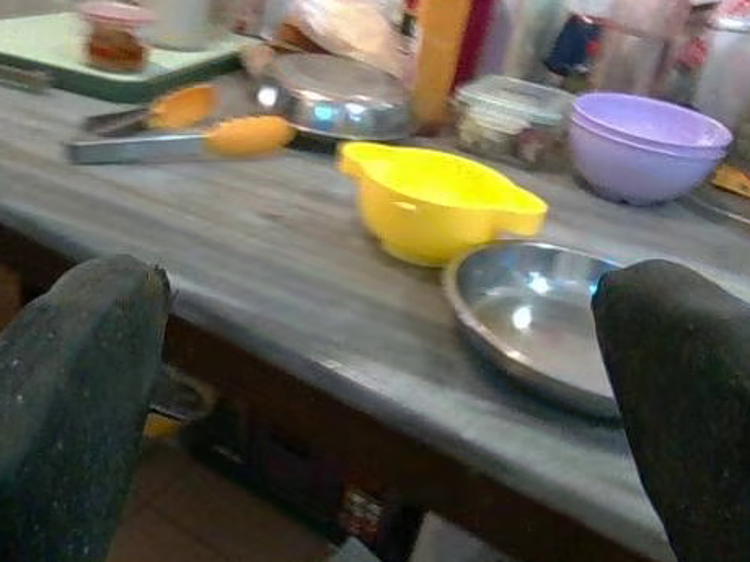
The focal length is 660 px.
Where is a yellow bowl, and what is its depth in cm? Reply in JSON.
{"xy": [431, 204], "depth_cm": 40.8}
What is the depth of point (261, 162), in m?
0.579
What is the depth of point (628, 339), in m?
0.093
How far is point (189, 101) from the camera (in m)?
0.631
